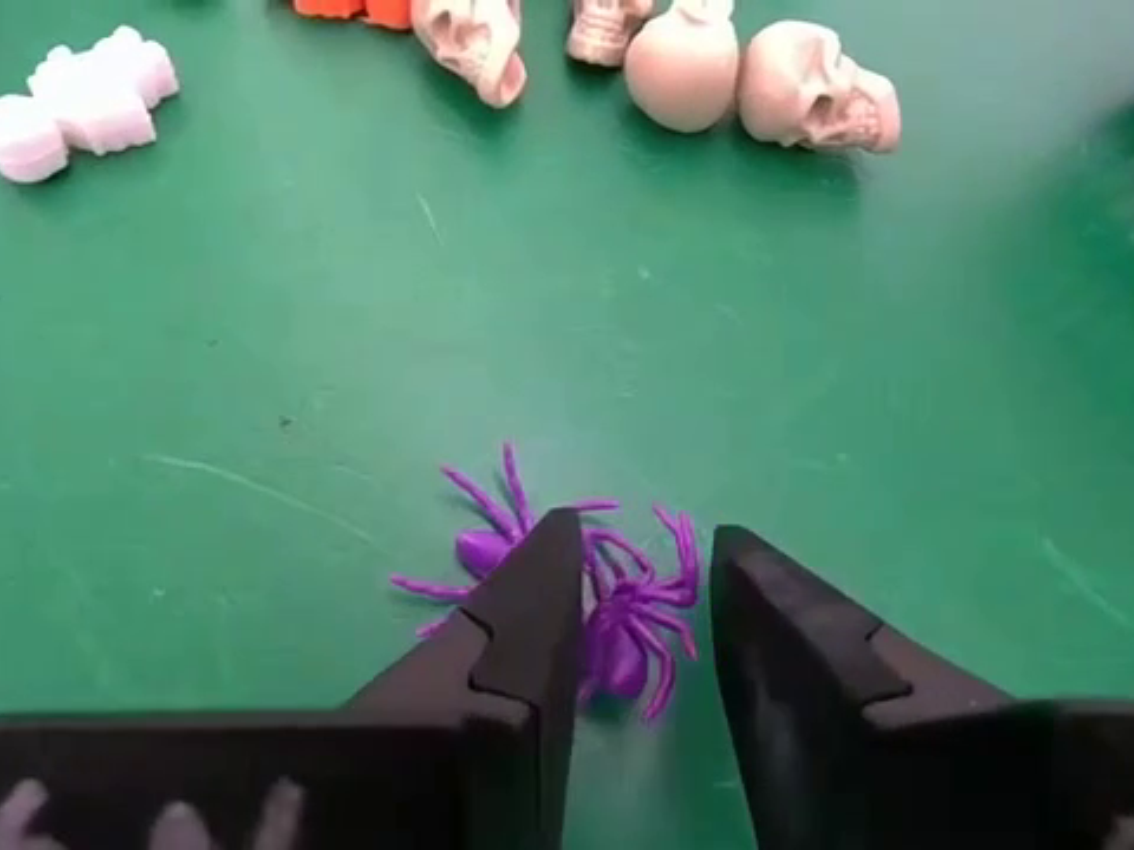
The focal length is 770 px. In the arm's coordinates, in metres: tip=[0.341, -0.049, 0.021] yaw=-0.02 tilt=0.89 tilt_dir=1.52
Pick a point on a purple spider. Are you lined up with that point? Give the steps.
Purple spider: at (631, 619)
Spot straight below the gripper: (640, 569)
Gap right in the image ≈ -0.002 m
Gap up in the image ≈ -0.008 m
Image right, in the arm's axes = (cos(yaw), sin(yaw)) = (cos(-0.02), sin(-0.02)) = (1.000, -0.020)
Image up, in the arm's axes = (-sin(yaw), cos(yaw)) = (0.020, 1.000)
Move = gap right × image right + gap up × image up = -0.002 × (1.000, -0.020) + (-0.008) × (0.020, 1.000) = (-0.002, -0.008) m
Goal = tip + move = (0.341, -0.049) + (-0.002, -0.008) = (0.339, -0.057) m
Distance to move = √((-0.002)² + (-0.008)²) = 0.008 m
Lined up (within 0.02 m)? 0.008 < 0.02, so yes
